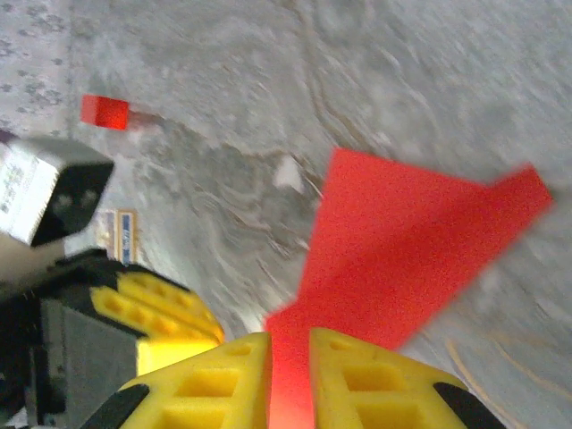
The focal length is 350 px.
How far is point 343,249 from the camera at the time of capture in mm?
156

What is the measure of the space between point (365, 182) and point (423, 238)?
34 mm

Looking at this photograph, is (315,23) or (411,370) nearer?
(411,370)

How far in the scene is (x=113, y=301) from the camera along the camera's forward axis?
0.158 meters

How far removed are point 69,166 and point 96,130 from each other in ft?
1.157

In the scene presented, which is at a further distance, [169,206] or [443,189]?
[169,206]

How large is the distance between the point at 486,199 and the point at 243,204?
0.136 metres

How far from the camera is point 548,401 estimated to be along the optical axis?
102mm

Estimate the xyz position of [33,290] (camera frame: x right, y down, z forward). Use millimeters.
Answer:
(-108, 33, 148)

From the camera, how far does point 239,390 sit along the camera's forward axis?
0.207ft

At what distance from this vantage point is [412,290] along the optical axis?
5.14 inches

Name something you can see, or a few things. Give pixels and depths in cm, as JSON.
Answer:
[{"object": "paper plane", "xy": [402, 241], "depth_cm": 13.4}]

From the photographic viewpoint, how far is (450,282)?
0.400 ft

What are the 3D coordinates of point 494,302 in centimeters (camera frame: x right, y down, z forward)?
(6.8, 2.9, 11.3)

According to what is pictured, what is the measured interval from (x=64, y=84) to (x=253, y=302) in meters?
0.576

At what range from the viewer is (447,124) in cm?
12.3

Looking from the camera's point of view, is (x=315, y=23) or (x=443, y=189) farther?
(x=315, y=23)

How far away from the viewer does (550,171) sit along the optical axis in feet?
0.333
